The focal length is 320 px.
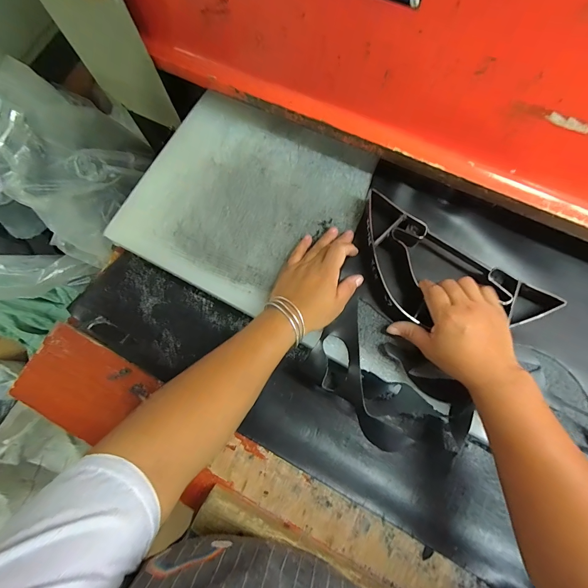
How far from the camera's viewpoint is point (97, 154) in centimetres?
51.1

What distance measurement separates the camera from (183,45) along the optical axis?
0.442m

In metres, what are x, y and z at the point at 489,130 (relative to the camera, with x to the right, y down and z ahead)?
(0.213, -0.178, 0.347)

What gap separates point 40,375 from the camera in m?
0.422

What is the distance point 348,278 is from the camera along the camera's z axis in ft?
1.374

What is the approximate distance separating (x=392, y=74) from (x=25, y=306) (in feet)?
3.603

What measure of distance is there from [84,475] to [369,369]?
0.306 m

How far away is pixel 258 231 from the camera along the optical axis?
0.464 meters

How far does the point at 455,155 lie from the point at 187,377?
40.5 cm

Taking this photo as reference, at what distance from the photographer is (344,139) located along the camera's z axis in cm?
43.3

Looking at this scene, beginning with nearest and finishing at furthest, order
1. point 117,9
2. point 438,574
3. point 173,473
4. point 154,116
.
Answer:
point 173,473 → point 438,574 → point 117,9 → point 154,116

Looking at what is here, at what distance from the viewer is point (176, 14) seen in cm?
41.2

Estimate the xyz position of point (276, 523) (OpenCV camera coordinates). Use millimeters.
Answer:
(-20, 265, 369)

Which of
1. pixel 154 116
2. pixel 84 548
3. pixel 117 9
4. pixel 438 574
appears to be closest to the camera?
pixel 84 548

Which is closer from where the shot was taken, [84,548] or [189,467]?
[84,548]

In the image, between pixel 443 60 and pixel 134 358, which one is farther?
pixel 134 358

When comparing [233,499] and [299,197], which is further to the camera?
[299,197]

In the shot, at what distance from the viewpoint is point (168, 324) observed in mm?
458

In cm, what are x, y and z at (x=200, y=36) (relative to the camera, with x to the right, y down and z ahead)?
(-12.3, -33.8, 41.8)

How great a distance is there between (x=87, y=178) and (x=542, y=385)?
0.711m

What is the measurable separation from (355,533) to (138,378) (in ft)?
1.088

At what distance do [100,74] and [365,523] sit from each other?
832mm

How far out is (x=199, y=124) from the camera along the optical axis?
50.0 cm
